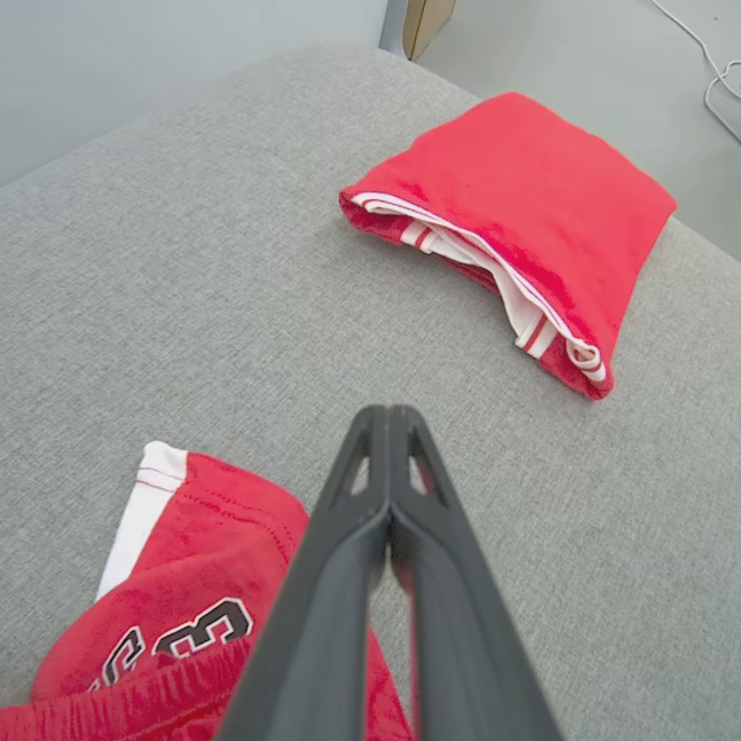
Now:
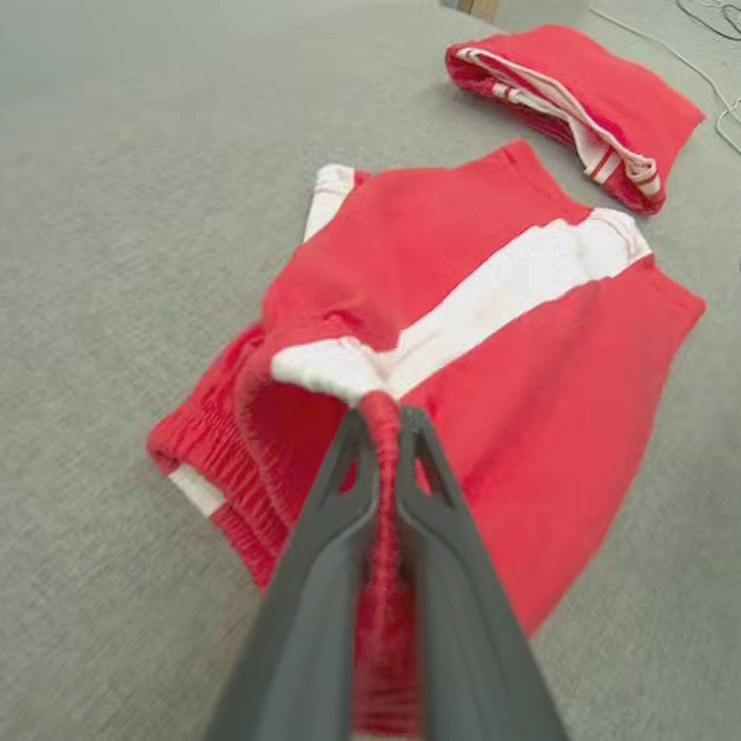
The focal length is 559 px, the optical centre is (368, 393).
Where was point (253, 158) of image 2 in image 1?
[70, 411]
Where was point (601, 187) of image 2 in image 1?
[537, 362]
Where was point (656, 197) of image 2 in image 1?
[603, 384]
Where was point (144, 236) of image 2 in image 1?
out of view
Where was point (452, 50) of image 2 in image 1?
[347, 194]
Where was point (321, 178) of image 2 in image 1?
[146, 459]
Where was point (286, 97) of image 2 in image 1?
[132, 277]
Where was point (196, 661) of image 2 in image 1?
out of view
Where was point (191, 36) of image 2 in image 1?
[81, 78]
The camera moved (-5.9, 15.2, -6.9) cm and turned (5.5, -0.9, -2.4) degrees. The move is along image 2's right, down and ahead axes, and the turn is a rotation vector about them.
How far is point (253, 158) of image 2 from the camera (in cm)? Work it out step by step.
Same point in image 1: (70, 411)
Lens distortion: small
With the camera's turn undone = (70, 411) rotated by (-5.5, 0.9, 2.4) degrees = (78, 452)
Shift in y = 452 - 158 = 294 px
Pixels from centre = 452 - 393 = 59 px
Depth = (focal length · move down - pixels from centre · move ahead) / shift = (559 · 15.2 - 59 · (-6.9)) / 294 = (8496.8 - (-407.1)) / 294 = 8903.9 / 294 = 30.3 cm
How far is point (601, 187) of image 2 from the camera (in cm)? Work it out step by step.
Same point in image 1: (537, 362)
Lens distortion: small
With the camera's turn undone = (537, 362) rotated by (-5.5, 0.9, 2.4) degrees = (547, 423)
Shift in y = 423 - 187 = 236 px
Pixels from centre = 423 - 393 = 30 px
Depth = (focal length · move down - pixels from centre · move ahead) / shift = (559 · 15.2 - 30 · (-6.9)) / 236 = (8496.8 - (-207)) / 236 = 8703.8 / 236 = 36.9 cm
